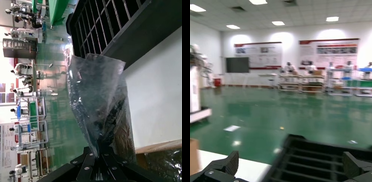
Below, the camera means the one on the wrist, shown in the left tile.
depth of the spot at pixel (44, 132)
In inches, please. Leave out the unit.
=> 248.6
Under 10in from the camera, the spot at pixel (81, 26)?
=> no
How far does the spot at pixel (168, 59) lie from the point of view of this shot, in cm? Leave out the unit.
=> 41.9
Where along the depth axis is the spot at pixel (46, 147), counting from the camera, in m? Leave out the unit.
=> 6.111
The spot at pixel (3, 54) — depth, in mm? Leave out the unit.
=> 6997
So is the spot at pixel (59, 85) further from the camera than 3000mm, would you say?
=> yes
